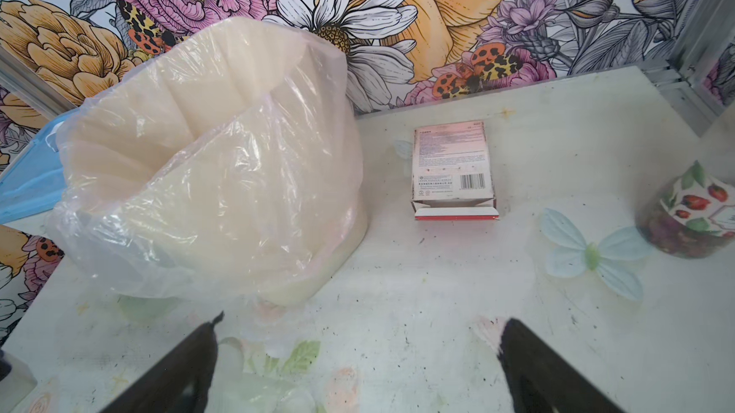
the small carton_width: 0.10 metres
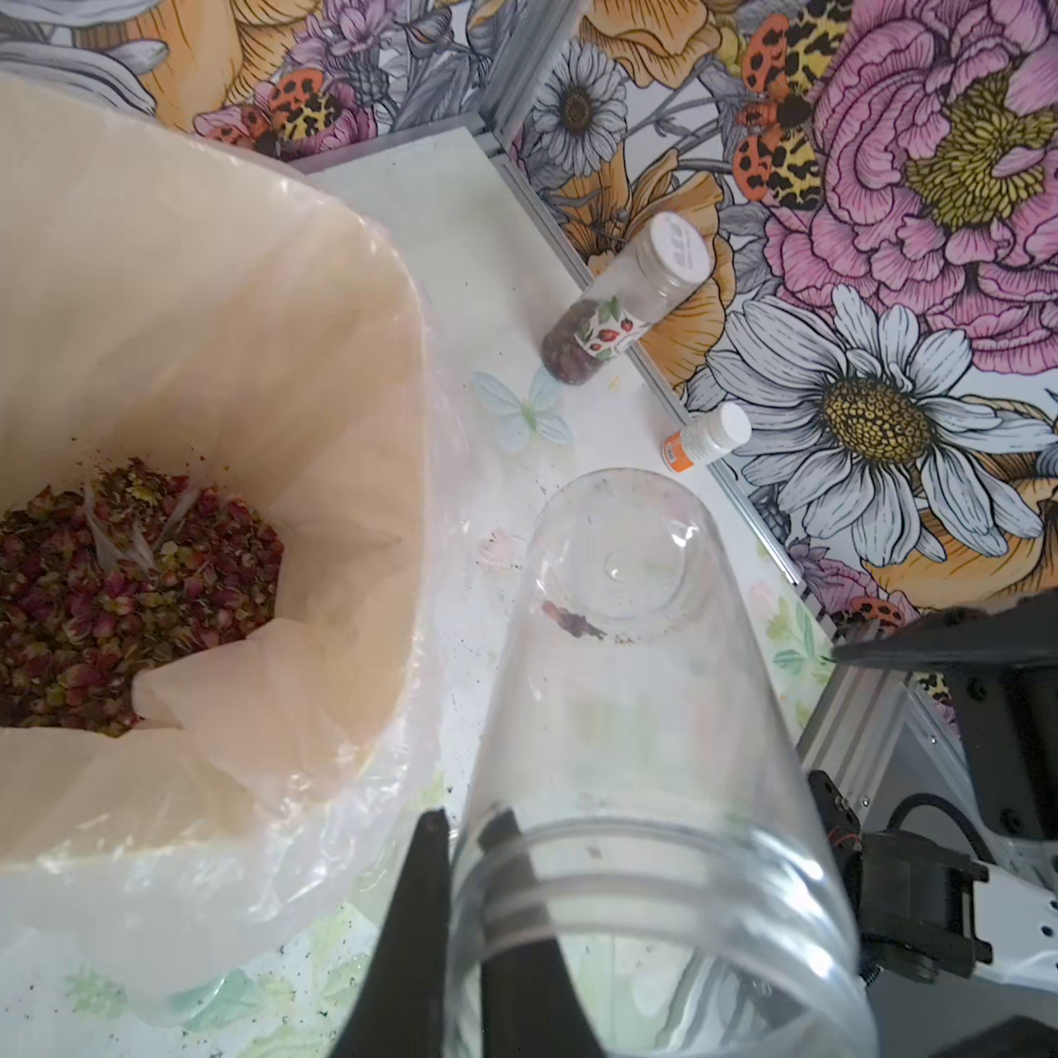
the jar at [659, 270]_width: 0.06 metres
